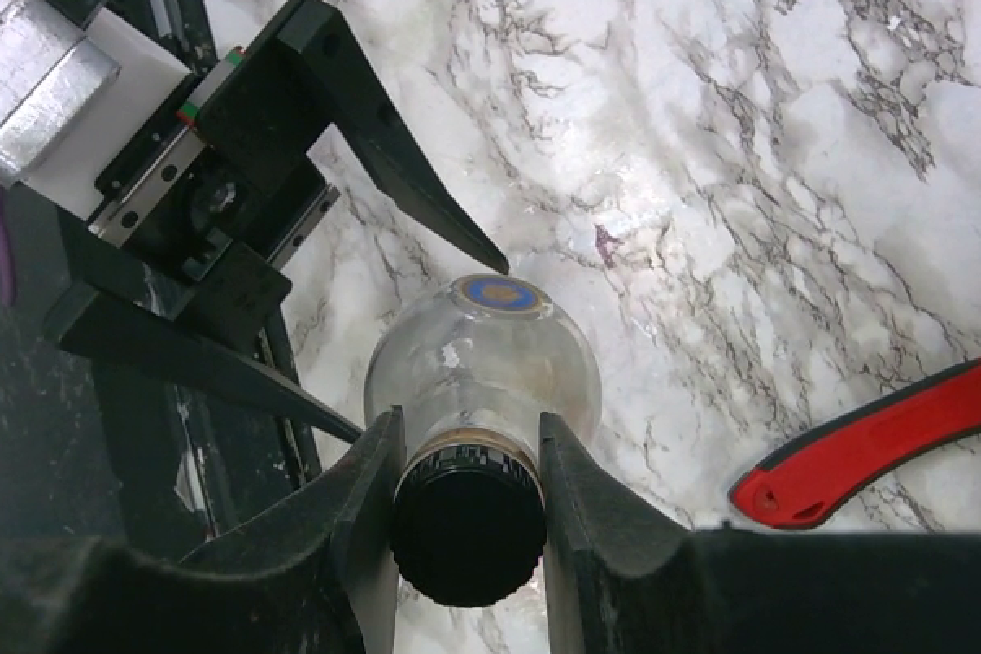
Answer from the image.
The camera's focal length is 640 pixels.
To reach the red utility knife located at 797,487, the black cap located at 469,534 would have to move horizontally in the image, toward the right.
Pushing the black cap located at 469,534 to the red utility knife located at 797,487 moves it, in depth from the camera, farther
